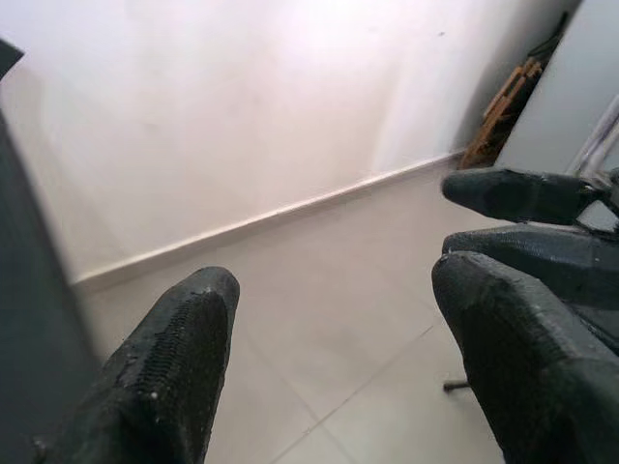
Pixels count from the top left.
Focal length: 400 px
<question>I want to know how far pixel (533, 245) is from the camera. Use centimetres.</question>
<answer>roughly 16.8 centimetres</answer>
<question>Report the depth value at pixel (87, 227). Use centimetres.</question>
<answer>roughly 91.2 centimetres</answer>
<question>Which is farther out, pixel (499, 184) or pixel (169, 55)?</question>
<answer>pixel (169, 55)</answer>
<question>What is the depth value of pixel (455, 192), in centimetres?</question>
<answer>roughly 22.4 centimetres</answer>
